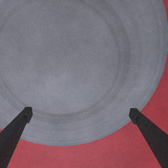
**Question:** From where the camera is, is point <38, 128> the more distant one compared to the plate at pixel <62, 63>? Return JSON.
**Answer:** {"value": true}

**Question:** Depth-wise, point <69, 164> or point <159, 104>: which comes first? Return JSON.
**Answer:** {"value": "point <159, 104>"}

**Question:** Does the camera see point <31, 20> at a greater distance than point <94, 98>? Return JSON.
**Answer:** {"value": false}

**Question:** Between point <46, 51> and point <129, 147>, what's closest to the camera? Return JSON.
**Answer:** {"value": "point <46, 51>"}

